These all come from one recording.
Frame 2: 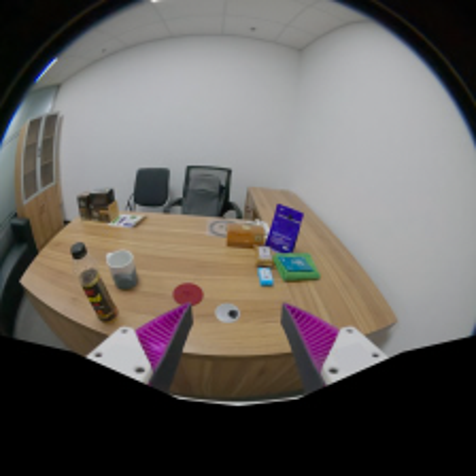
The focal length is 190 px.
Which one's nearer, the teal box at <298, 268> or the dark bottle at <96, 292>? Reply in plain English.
The dark bottle, by the look of it.
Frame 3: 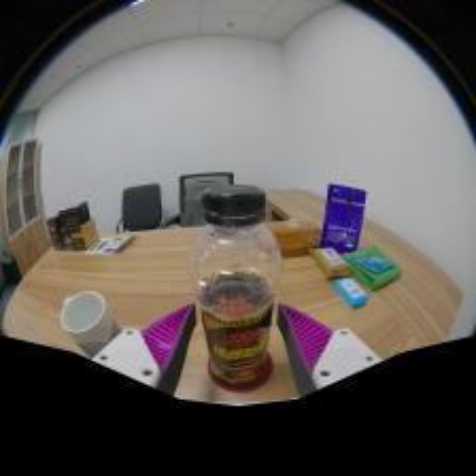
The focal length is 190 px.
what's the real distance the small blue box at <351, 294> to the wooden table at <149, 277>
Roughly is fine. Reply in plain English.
About 45 cm.
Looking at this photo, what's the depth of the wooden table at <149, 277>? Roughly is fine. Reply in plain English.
Maybe 40 cm.
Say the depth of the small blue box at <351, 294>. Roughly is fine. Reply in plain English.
Looks like 30 cm.
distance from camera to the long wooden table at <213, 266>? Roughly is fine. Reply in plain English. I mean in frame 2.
Around 65 cm.
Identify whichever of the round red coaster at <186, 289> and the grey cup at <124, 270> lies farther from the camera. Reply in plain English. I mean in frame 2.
the round red coaster
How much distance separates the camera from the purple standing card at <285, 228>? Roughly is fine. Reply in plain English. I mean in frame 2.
Roughly 75 cm.
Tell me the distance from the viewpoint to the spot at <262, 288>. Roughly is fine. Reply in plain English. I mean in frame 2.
Somewhere near 59 cm.
